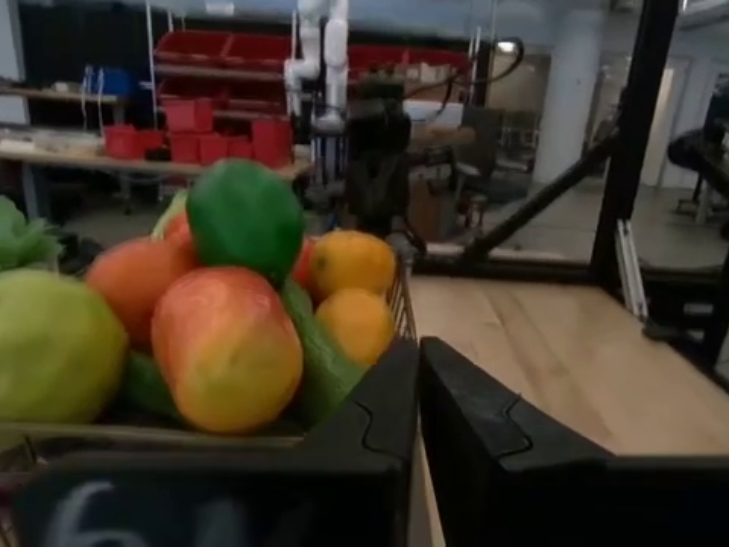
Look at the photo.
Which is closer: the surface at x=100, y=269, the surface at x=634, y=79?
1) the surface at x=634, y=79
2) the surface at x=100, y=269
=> 2
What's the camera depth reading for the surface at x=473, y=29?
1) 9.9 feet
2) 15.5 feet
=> 2
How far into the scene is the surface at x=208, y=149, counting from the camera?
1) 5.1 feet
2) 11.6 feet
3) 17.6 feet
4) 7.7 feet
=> 4
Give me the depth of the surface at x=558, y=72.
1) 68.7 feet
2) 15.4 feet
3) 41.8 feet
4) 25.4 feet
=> 2
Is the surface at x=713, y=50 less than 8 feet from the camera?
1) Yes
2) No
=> 2
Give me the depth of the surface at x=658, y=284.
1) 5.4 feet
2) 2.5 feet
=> 2
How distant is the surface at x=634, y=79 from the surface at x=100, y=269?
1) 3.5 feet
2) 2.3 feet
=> 2
